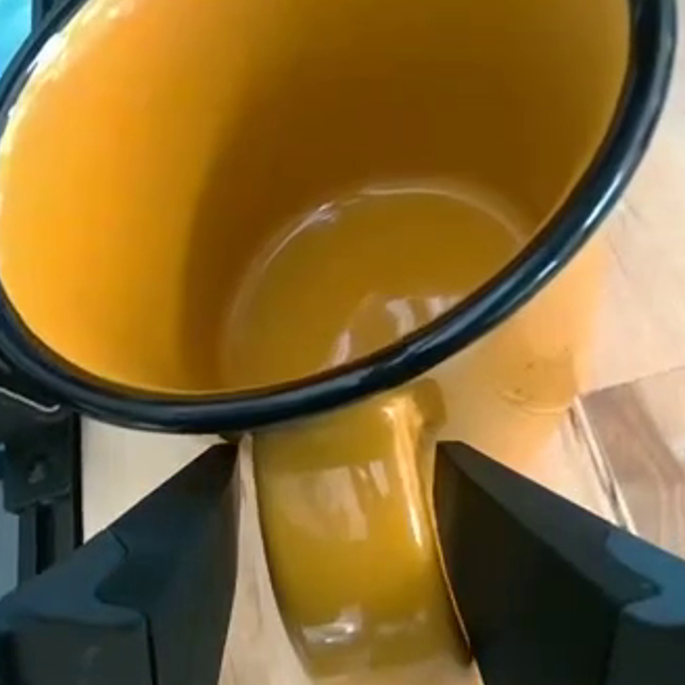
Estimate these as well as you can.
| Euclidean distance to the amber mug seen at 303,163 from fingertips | 3 inches |
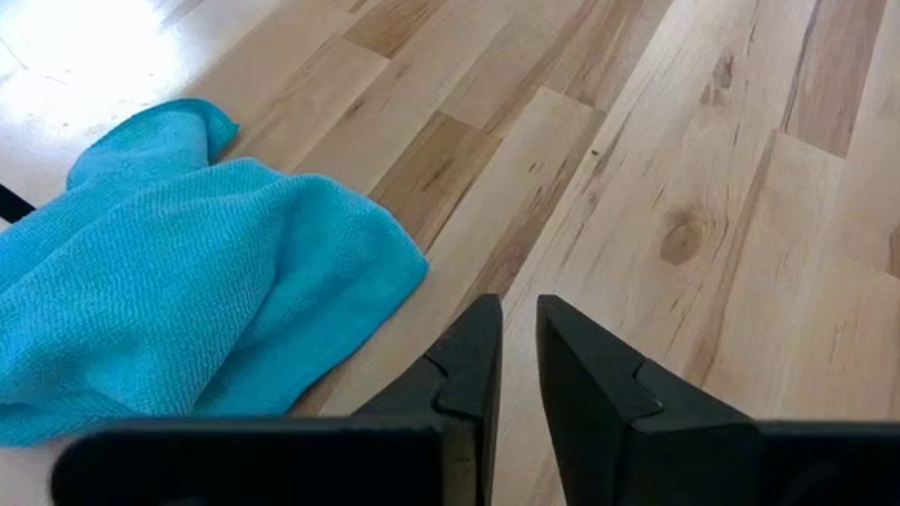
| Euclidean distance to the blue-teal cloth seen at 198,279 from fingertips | 5 inches |
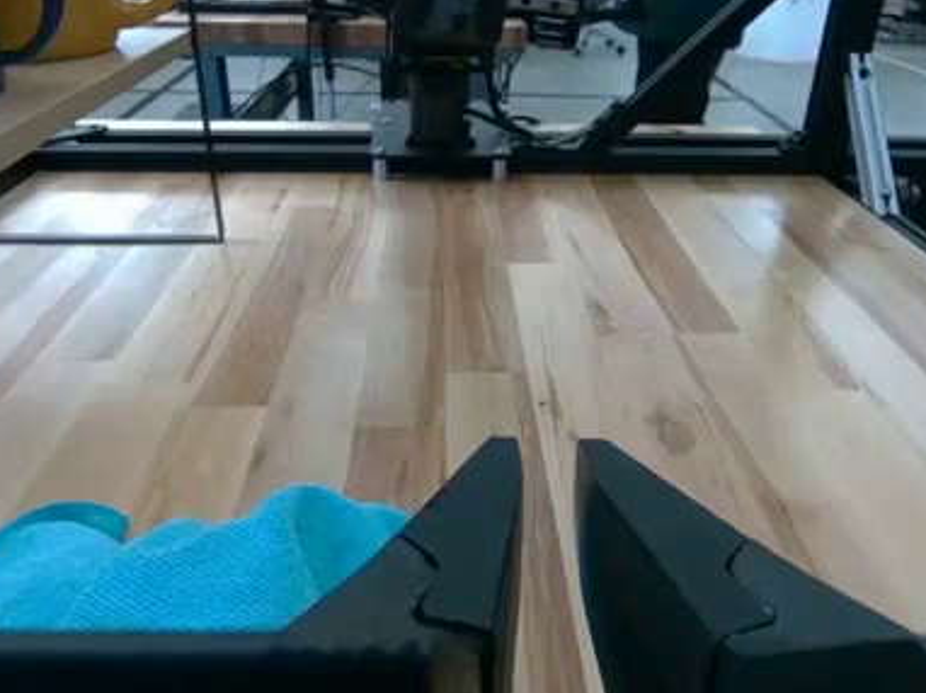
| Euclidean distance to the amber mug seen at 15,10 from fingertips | 16 inches |
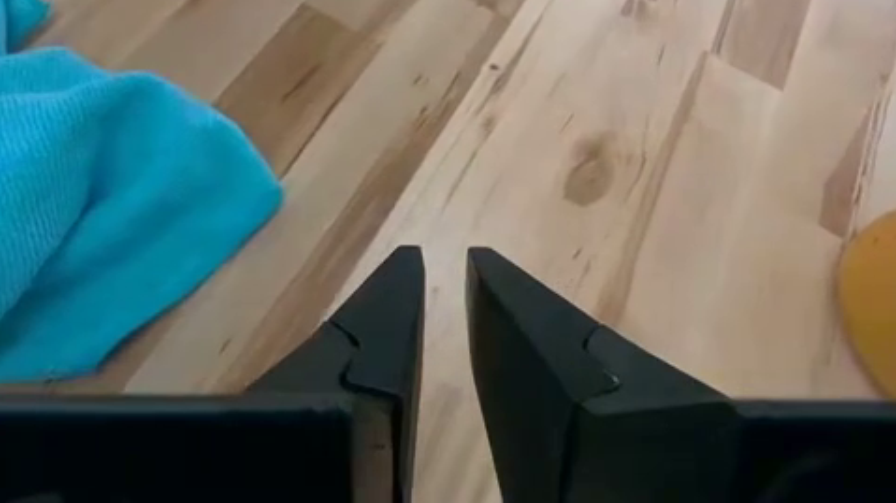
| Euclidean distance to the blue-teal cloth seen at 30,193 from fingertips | 6 inches |
